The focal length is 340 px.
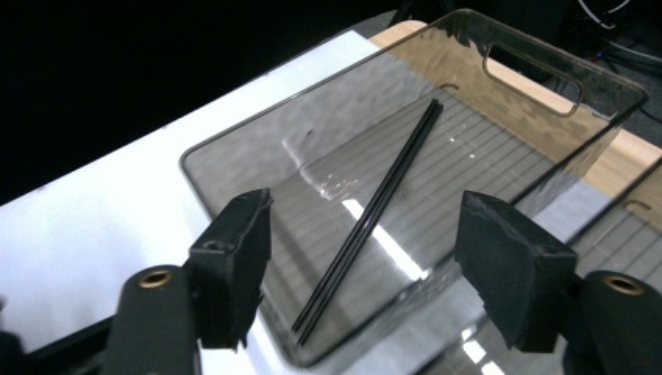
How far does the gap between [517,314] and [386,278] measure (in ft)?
0.554

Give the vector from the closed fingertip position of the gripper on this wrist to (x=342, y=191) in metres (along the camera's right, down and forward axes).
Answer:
(0.001, -0.003, 0.170)

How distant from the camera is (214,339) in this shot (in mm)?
71

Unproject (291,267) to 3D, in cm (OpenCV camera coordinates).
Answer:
(-2.9, 5.9, 25.1)

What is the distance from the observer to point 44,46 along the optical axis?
13.48 inches

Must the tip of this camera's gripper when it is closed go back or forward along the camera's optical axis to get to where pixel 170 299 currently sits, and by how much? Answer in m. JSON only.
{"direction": "back", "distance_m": 0.053}

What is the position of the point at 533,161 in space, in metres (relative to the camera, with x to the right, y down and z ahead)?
(0.166, -0.021, 0.276)

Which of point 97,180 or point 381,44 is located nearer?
point 97,180

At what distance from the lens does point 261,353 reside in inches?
8.63

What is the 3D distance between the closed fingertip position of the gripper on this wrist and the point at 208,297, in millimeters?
57

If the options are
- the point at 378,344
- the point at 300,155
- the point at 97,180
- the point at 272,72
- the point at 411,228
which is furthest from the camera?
the point at 272,72

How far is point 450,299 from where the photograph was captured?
0.731 ft

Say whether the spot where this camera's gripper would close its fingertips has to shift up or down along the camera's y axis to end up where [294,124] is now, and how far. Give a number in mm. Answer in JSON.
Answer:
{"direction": "up", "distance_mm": 56}

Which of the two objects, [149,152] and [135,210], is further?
[149,152]

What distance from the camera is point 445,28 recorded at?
0.291m

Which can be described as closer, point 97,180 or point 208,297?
point 208,297

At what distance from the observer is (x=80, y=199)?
31.8 centimetres

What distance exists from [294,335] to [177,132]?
0.244 m

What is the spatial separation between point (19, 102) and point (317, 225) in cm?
34.1

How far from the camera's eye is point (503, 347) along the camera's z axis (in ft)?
0.666

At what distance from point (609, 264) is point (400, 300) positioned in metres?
0.168

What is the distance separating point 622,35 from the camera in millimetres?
1207

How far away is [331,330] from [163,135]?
0.869ft

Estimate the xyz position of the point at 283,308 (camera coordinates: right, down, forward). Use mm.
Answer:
(-33, 84, 234)

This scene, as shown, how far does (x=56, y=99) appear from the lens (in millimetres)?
361

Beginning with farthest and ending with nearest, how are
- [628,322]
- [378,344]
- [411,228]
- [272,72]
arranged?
[272,72]
[411,228]
[378,344]
[628,322]

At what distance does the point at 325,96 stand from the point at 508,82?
0.177m
